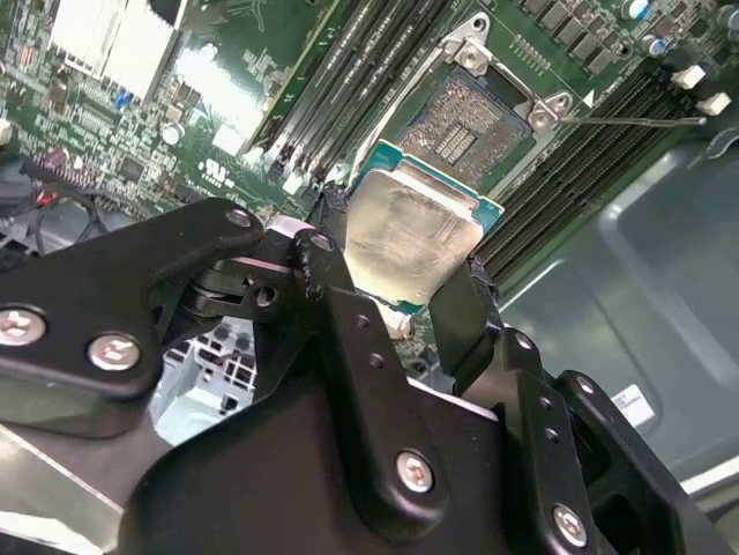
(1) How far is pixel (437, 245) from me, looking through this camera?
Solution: approximately 14.6 centimeters
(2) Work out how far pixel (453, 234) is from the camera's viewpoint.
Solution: approximately 14.3 centimeters
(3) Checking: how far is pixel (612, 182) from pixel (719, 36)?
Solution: approximately 7.5 centimeters
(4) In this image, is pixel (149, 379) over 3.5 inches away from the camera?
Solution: nope
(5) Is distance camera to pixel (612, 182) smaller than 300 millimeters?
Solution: yep
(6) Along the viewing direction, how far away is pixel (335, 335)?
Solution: approximately 8.0 centimeters
